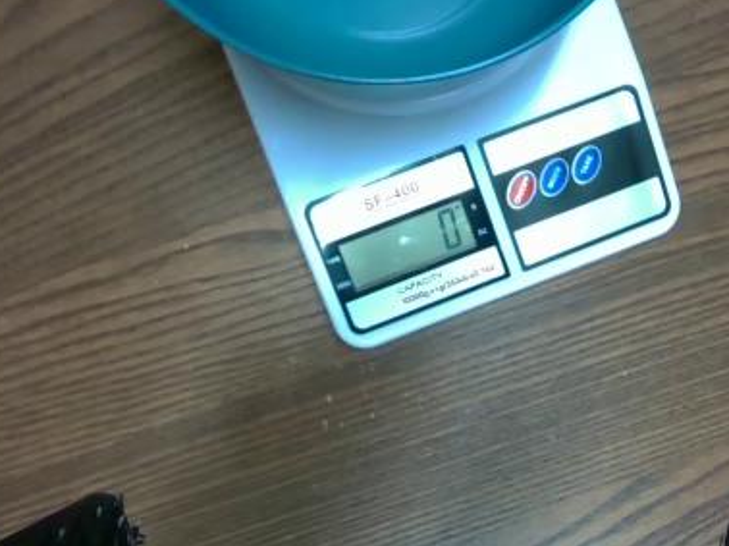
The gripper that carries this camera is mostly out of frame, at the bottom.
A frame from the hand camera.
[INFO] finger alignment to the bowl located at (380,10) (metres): left 0.02 and up 0.07
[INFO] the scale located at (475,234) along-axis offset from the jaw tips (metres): 0.17
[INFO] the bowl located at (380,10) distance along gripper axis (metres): 0.20
